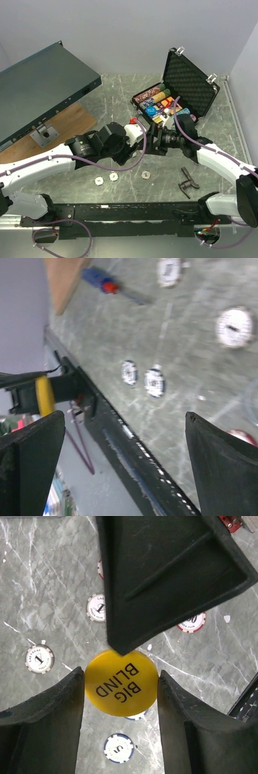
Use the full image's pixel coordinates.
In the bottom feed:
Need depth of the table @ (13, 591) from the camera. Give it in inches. 12.4 in
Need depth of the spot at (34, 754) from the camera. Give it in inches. 2.6 in
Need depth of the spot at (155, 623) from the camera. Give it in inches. 4.4 in
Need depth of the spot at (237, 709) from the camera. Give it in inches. 11.8 in
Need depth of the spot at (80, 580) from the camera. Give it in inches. 12.1 in
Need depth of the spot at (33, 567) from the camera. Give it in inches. 12.3 in
